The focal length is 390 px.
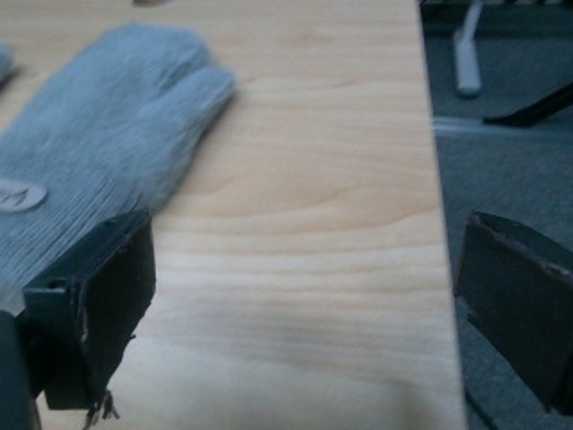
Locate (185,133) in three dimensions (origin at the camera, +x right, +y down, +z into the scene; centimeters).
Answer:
(-4.8, -3.9, 18.2)

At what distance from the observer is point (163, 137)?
175mm

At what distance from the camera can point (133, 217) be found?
3.41 inches

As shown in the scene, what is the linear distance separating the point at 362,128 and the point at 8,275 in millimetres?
173

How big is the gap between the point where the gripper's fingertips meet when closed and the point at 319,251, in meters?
0.044

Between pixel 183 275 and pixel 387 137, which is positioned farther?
pixel 387 137

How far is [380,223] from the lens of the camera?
0.164 m

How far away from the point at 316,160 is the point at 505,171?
105.3 cm

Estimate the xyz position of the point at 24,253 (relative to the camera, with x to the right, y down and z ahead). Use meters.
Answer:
(-0.090, 0.013, 0.129)

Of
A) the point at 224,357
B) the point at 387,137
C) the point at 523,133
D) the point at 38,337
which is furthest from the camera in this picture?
the point at 523,133

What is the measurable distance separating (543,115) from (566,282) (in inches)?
52.28

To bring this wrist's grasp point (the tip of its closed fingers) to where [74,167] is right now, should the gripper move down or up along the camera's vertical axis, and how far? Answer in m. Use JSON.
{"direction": "up", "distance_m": 0.026}

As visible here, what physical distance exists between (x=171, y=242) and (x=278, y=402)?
3.09 inches

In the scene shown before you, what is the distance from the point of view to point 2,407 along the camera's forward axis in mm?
43

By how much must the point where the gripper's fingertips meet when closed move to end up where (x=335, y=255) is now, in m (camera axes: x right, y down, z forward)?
(0.016, 0.009, 0.041)

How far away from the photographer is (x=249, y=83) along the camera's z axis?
0.253m

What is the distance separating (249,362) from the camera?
12.5cm

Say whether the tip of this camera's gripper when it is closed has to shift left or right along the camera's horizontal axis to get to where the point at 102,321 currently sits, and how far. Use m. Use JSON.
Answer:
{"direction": "left", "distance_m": 0.035}

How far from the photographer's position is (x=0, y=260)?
0.416ft

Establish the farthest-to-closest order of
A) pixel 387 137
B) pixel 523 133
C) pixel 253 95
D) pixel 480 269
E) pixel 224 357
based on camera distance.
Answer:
pixel 523 133 → pixel 253 95 → pixel 387 137 → pixel 224 357 → pixel 480 269

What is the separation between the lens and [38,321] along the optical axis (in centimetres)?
5.9

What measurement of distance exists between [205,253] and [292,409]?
0.225ft

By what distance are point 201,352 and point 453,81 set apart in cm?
152.1

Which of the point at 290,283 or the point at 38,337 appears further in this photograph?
the point at 290,283

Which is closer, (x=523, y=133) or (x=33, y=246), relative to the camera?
(x=33, y=246)

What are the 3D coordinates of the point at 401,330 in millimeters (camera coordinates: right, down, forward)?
(38, 38, 131)

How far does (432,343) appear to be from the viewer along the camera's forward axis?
12.7 centimetres
